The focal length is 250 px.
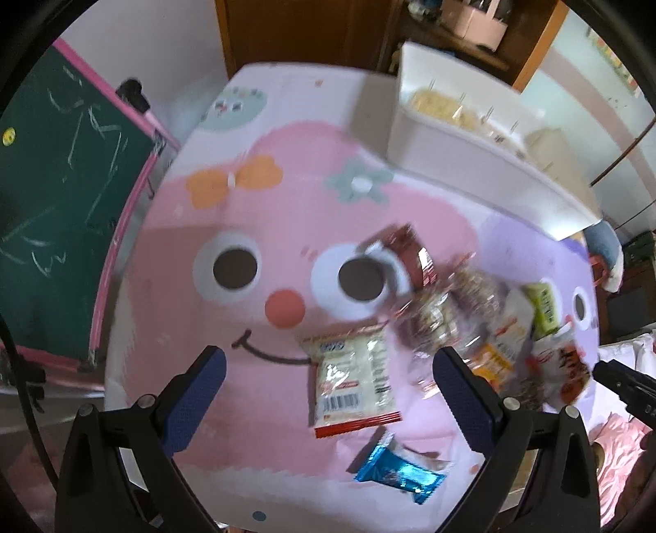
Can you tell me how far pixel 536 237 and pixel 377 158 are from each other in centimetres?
24.2

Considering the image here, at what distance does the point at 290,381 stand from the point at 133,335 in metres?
0.162

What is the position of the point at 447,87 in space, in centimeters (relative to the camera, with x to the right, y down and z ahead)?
(20.4, -32.4, 30.0)

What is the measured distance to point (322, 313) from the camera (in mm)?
208

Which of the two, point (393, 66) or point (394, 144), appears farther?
point (393, 66)

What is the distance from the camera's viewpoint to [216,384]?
0.092 meters

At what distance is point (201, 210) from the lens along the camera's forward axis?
0.232 meters

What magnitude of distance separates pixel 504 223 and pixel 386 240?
0.585 ft

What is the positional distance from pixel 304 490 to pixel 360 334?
0.489 ft

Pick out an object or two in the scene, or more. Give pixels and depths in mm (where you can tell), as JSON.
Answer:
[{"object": "cartoon-face table mat", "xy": [204, 204], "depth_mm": 233}, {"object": "green chalkboard", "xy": [53, 204]}, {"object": "blue packet", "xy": [397, 471], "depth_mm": 150}]

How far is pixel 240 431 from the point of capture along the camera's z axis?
17.3 centimetres

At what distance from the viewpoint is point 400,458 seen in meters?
0.156

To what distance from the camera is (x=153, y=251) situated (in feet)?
0.705

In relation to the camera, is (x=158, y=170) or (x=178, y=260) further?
(x=158, y=170)

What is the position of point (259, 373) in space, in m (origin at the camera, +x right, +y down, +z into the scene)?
(-0.054, 0.078, 0.190)

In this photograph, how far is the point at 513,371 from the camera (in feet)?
0.609

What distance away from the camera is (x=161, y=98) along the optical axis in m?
0.645

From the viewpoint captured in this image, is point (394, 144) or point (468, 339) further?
point (394, 144)
